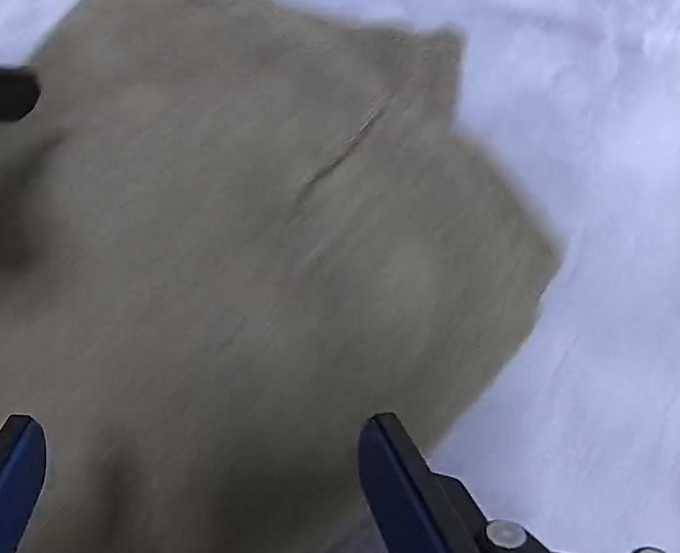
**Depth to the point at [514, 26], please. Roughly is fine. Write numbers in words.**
ten inches

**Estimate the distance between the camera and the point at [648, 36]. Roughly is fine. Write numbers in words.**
nine inches

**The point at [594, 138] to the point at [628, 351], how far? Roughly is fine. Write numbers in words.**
four inches

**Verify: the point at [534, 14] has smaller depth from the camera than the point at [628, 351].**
no

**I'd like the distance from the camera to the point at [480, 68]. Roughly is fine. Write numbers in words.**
ten inches

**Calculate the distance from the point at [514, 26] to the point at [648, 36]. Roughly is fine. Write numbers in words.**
three inches

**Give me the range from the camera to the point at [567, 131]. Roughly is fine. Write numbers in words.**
nine inches

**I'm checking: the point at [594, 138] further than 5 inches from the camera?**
yes

